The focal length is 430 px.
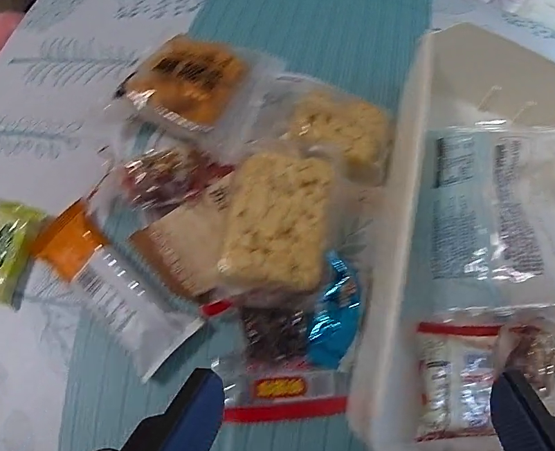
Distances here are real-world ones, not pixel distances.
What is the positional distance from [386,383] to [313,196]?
0.120 m

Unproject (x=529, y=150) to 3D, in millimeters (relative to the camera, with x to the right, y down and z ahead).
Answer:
(173, -57, 258)

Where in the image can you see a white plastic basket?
(403, 225)

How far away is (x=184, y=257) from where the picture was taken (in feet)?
0.896

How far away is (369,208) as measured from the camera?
312mm

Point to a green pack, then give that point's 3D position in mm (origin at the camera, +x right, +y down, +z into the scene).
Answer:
(5,246), at (-202, 10, 267)

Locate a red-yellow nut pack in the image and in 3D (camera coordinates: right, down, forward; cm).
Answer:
(279,378), at (-0.1, 9.1, 24.6)

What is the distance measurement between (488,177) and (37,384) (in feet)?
1.112

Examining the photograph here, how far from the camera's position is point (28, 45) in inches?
14.19

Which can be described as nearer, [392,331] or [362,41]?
[392,331]

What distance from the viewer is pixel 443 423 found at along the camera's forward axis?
236 millimetres

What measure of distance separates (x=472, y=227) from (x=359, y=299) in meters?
0.087

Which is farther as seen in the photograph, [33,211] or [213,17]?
[213,17]

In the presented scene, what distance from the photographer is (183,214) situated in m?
0.279

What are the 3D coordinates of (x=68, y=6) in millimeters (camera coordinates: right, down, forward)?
(-237, -240, 383)

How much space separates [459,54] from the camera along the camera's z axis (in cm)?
31.3

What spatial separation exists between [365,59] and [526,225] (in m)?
0.218

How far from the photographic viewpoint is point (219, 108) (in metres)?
0.287

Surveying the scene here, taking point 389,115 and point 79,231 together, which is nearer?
point 79,231

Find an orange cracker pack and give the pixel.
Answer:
(189,80)

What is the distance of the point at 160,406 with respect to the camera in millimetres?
252

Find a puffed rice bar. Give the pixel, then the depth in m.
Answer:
(279,218), 0.248 m
